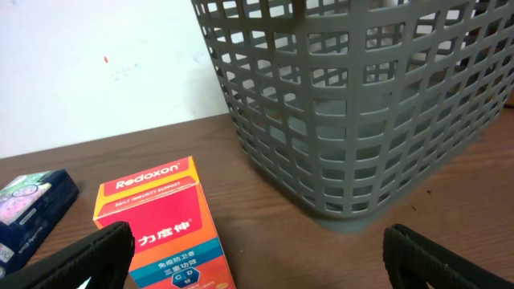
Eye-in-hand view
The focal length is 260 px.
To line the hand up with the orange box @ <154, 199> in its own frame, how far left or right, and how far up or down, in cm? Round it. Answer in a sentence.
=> To line the gripper up with the orange box @ <154, 199> in its own frame, it should move 7 cm left and 3 cm down.
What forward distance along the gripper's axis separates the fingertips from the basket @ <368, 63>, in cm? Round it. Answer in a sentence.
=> Depth-wise, along the approach, the basket @ <368, 63> lies in front of the fingers by 9 cm.
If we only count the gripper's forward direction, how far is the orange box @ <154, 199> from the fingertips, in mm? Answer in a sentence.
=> The gripper's remaining advance to be level with the orange box @ <154, 199> is 64 mm.
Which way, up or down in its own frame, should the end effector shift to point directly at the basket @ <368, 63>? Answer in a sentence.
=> In the end effector's frame, the vertical direction toward the basket @ <368, 63> is up.
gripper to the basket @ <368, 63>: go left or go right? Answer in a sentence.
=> The side of the gripper that the basket @ <368, 63> is on is the right.
